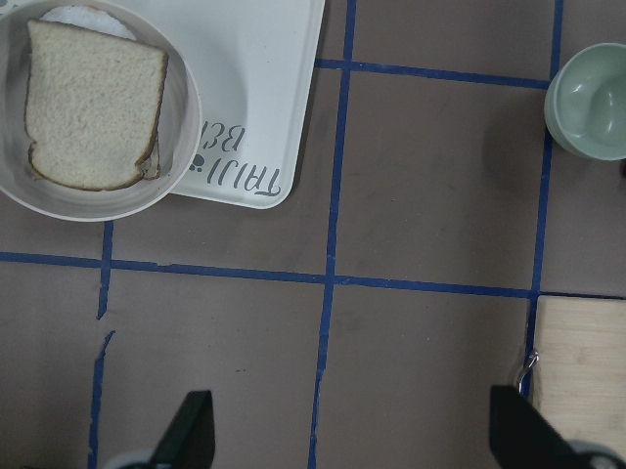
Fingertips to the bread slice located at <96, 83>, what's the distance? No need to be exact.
Around 0.39 m, I'd say.
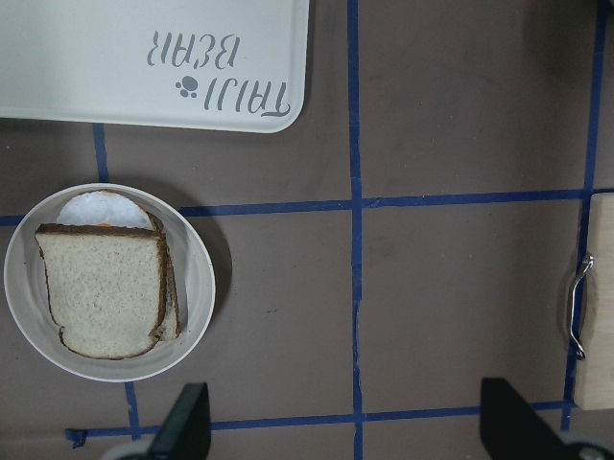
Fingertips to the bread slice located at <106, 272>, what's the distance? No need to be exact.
Around 0.32 m, I'd say.
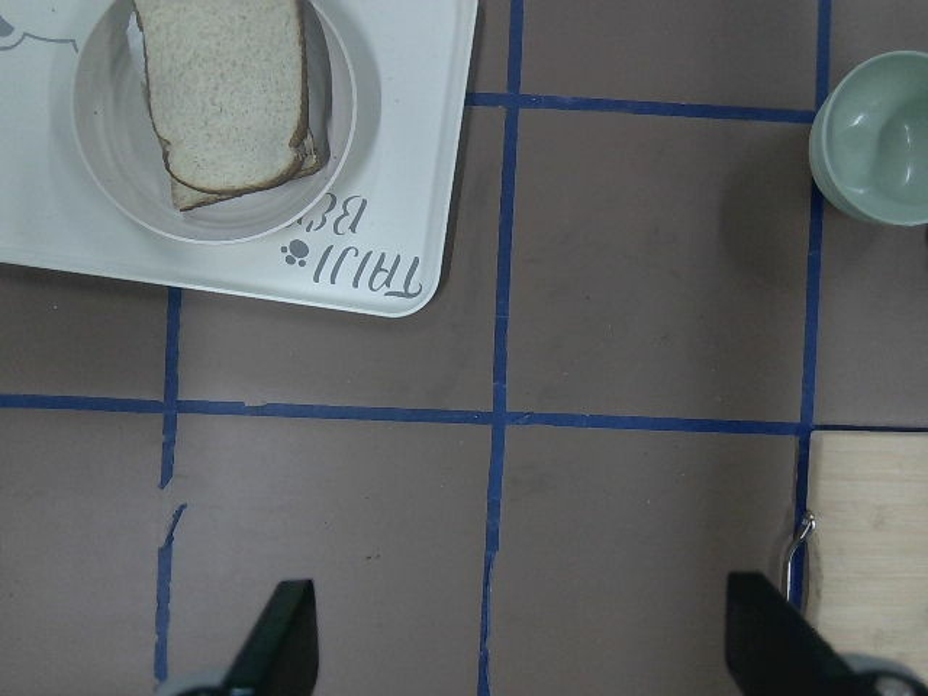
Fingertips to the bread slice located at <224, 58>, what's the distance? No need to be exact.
Around 0.42 m, I'd say.
